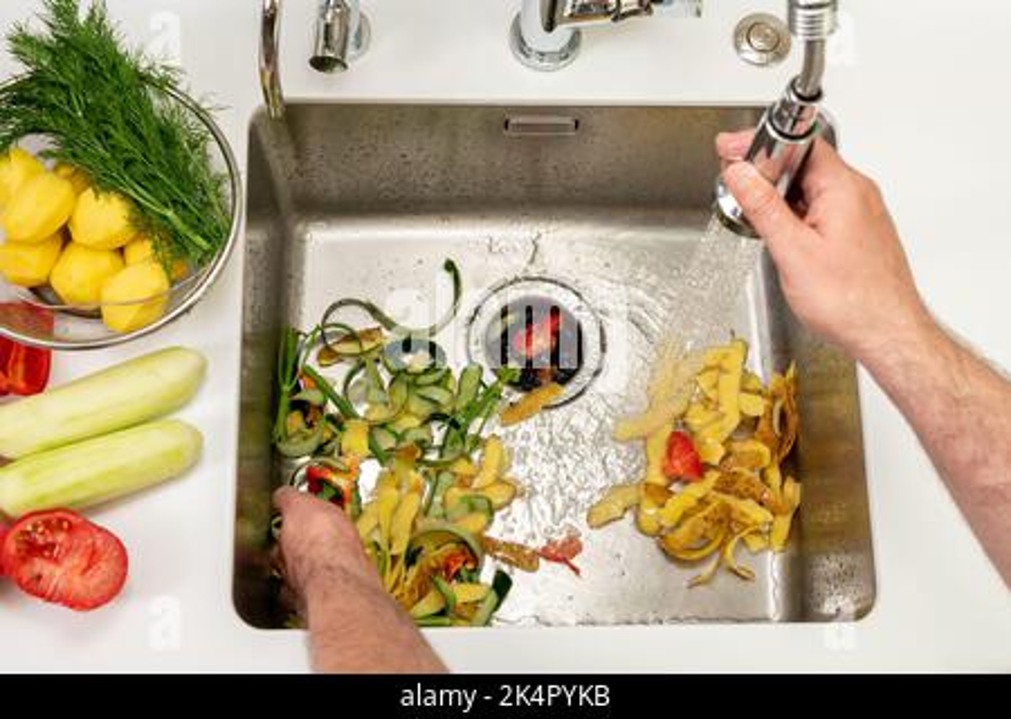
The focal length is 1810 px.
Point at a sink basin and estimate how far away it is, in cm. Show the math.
Pixel: (567, 243)
Opposite edges: (257, 117), (872, 562)
Size in the image = √((872 - 257)² + (562 - 117)²) = 759 px
Actual size ≈ 61.8 cm
Depth = focal length × actual size / size in the image = 1810 × 61.8 / 759 = 147.4 cm
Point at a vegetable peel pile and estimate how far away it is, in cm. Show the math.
Pixel: (410, 454)
Opposite edges: (329, 311), (495, 607)
Size in the image = √((495 - 329)² + (607 - 311)²) = 339 px
Actual size ≈ 27.0 cm
Depth = focal length × actual size / size in the image = 1810 × 27.0 / 339 = 144.2 cm
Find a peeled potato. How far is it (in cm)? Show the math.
Pixel: (84, 272)
Opposite edges: (57, 290), (117, 252)
Size in the image = √((117 - 57)² + (290 - 252)²) = 71 px
Actual size ≈ 5.0 cm
Depth = focal length × actual size / size in the image = 1810 × 5.0 / 71 = 127.5 cm
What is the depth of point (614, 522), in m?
1.437
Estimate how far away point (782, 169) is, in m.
1.171
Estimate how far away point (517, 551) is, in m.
1.417
